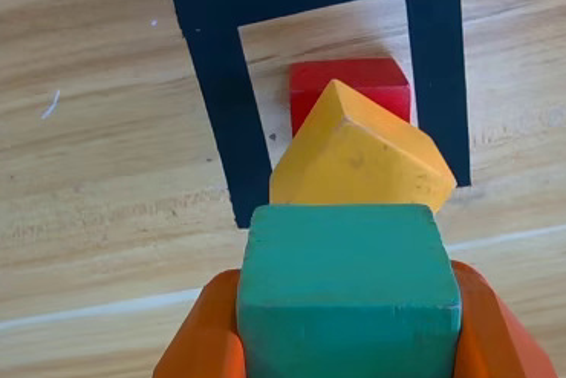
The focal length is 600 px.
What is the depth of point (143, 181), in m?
0.25
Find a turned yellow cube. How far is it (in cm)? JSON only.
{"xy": [354, 153], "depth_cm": 16.4}
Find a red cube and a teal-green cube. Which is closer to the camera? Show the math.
Red cube: pixel (374, 77), depth: about 20.3 cm
Teal-green cube: pixel (351, 296), depth: about 11.1 cm
Compare the depths: 11.1 < 20.3
Closer to the camera: teal-green cube
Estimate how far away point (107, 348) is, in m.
0.30
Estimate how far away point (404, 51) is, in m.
0.23
